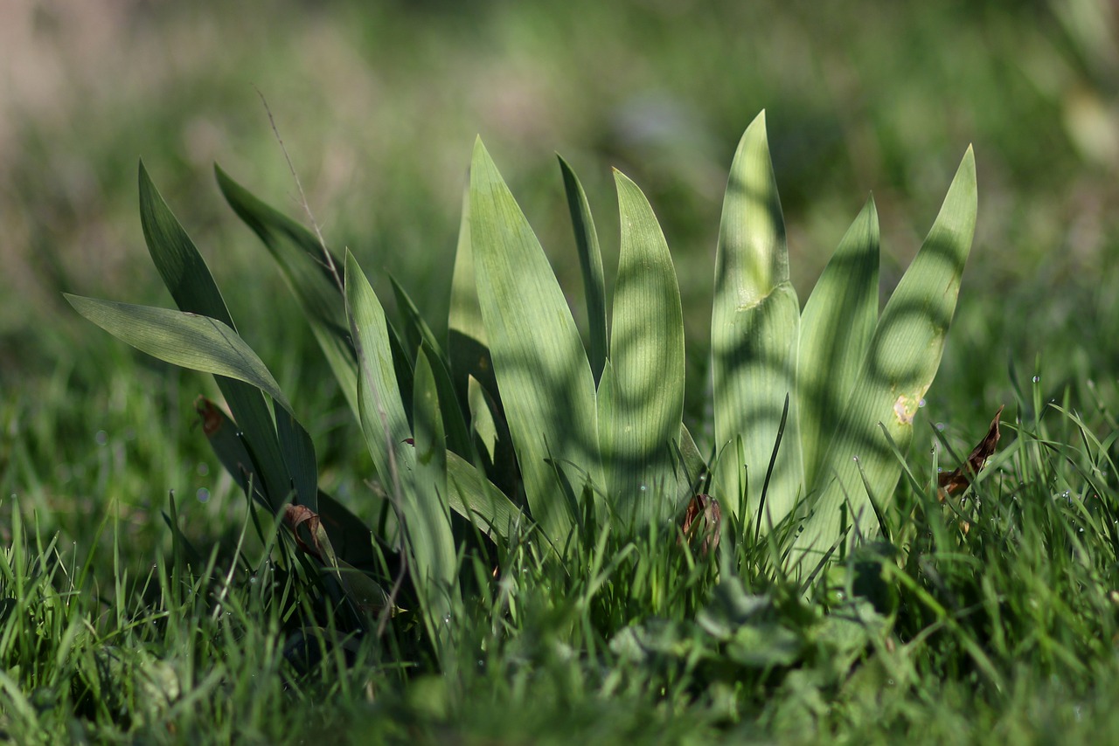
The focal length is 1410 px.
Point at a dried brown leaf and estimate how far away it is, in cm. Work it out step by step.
Location: (970, 463)
Edge pixels: (940, 500), (1002, 407)
Size in the image = sqrt((1002 - 940)**2 + (500 - 407)**2) = 112 px
Actual size ~ 4.0 cm
Depth = focal length * actual size / size in the image = 1410 * 4.0 / 112 = 50.4 cm
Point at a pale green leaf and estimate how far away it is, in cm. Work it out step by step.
Location: (894, 376)
Edge pixels: (810, 563), (971, 155)
Size in the image = sqrt((971 - 810)**2 + (563 - 155)**2) = 439 px
Actual size ~ 15.5 cm
Depth = focal length * actual size / size in the image = 1410 * 15.5 / 439 = 49.8 cm
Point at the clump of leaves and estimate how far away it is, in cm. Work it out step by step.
Location: (571, 390)
Edge pixels: (87, 316), (934, 370)
Size in the image = sqrt((934 - 87)**2 + (370 - 316)**2) = 849 px
Actual size ~ 30.1 cm
Depth = focal length * actual size / size in the image = 1410 * 30.1 / 849 = 50.0 cm
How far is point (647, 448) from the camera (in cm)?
50.1
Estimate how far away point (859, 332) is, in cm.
50.2
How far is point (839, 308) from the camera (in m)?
0.502
